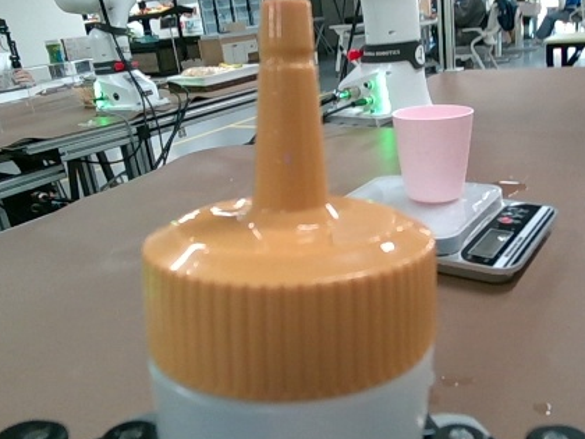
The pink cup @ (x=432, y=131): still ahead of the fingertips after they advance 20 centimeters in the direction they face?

Yes.

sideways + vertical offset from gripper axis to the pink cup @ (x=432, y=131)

Go 3.4 inches to the right and 2.9 inches up.

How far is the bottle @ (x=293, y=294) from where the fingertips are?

Something like 3.7 inches.

